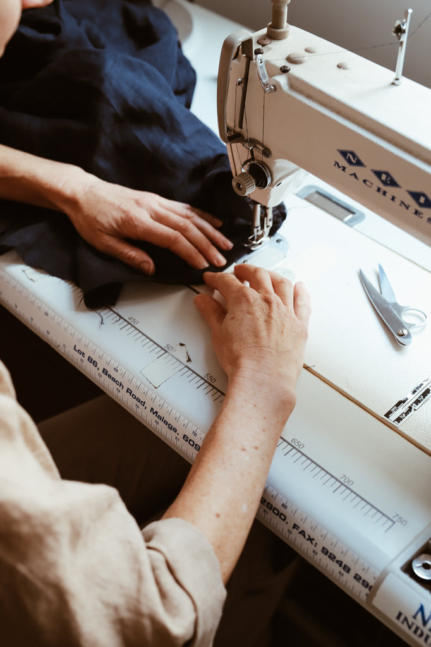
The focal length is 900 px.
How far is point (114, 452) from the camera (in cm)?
95.8
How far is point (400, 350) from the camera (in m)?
0.84
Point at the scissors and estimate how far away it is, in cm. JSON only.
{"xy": [392, 308], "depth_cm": 87.0}
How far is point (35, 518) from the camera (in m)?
0.60
